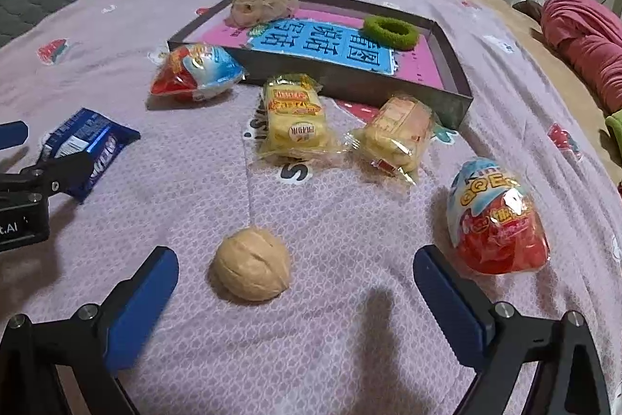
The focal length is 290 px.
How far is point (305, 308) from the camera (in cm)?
12.2
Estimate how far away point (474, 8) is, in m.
0.619
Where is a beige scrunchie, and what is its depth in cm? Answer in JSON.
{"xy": [264, 3], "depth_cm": 34.3}
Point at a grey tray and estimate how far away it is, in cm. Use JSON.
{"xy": [455, 98], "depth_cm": 23.4}
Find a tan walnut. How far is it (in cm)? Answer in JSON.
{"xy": [251, 265], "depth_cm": 11.5}
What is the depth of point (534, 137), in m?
0.243
